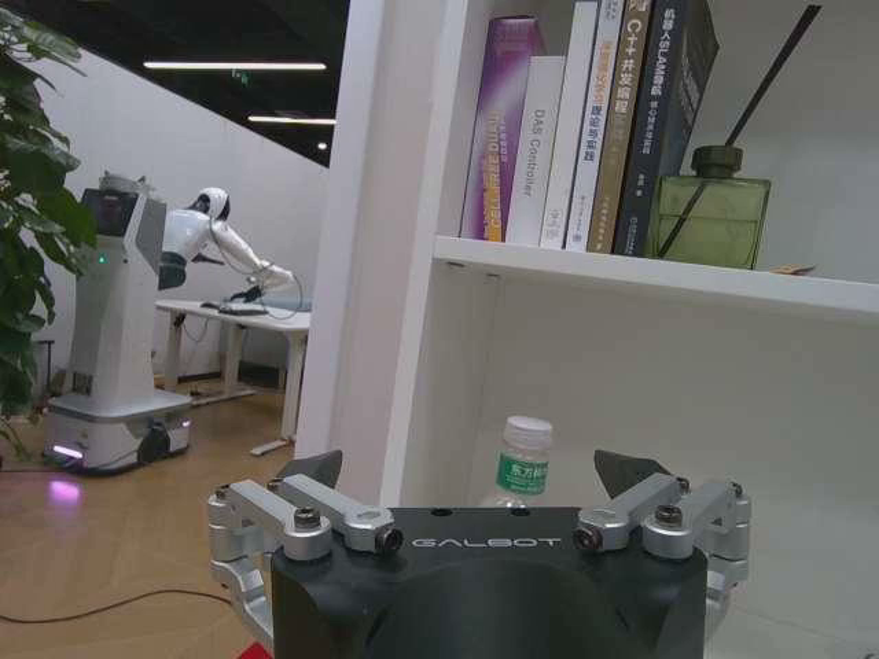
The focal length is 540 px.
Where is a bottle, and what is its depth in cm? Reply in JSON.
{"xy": [523, 459], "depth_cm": 43.9}
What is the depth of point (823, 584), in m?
0.561
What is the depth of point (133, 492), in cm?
225.4
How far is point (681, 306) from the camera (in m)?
0.596
